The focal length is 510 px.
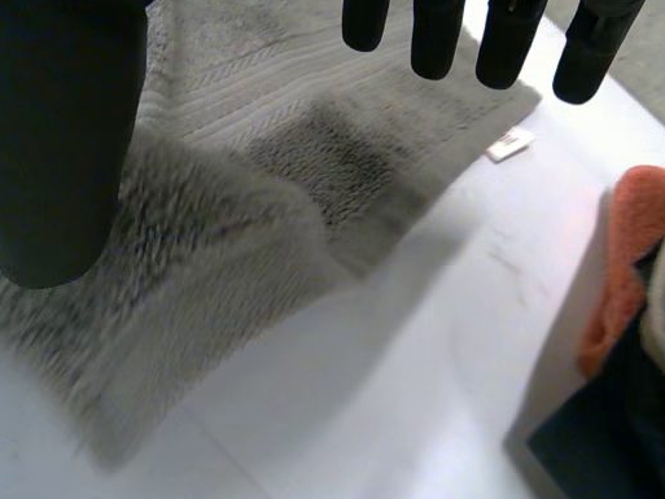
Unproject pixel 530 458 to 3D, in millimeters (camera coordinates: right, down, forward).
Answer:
(74, 78, 188)

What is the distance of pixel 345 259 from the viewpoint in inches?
7.77

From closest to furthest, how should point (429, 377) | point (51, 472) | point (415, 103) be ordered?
point (51, 472)
point (429, 377)
point (415, 103)

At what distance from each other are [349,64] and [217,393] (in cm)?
19.4

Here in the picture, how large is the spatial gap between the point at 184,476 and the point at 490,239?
0.575ft

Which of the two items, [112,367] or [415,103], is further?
[415,103]

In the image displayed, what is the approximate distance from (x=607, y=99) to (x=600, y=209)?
0.202 m

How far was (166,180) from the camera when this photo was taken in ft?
0.508

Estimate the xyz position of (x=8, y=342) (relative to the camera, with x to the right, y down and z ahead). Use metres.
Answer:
(-0.082, 0.024, 0.130)

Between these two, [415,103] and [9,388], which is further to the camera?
[415,103]

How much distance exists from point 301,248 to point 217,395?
0.059 meters

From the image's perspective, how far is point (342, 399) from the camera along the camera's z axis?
0.543ft

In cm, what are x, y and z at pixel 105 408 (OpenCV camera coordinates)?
(-5.8, 4.1, 13.3)

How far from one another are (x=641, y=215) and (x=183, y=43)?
0.248 m

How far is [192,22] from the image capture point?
0.234 m

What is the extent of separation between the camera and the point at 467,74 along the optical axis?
0.334 meters

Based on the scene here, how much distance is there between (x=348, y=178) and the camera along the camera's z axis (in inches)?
8.84

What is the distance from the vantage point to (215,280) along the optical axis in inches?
5.85

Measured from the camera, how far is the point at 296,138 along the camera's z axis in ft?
0.732

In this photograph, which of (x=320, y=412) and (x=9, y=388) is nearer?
(x=9, y=388)

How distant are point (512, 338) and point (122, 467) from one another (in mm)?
158

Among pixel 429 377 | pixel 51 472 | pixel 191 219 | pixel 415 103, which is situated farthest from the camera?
pixel 415 103

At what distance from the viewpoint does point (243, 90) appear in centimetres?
22.5
